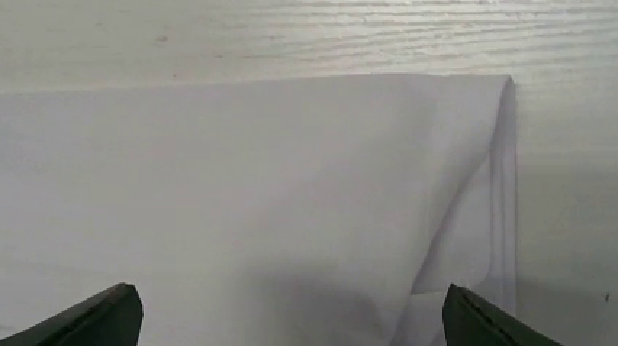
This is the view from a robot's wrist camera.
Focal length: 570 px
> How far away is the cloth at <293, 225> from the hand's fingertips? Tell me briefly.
Measured from the fingertips, the cloth at <293, 225> is 69 mm away.
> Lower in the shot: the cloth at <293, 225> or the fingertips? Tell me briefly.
The fingertips are lower in the shot.
